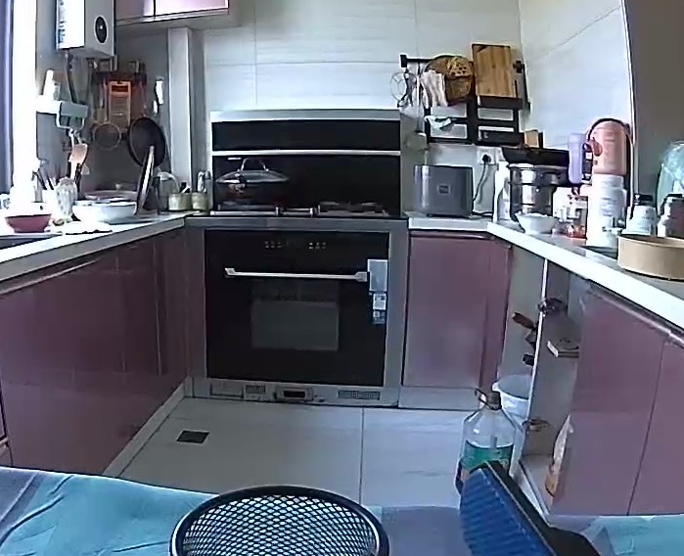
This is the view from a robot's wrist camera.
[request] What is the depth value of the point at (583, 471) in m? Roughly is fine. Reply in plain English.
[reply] Approximately 1.2 m.
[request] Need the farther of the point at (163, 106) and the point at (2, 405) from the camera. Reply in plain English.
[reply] The point at (163, 106) is further.
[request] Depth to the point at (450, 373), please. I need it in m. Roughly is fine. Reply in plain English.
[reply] Somewhere near 2.3 m.
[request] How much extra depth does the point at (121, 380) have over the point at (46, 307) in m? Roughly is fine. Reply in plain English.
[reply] Close to 0.5 m.
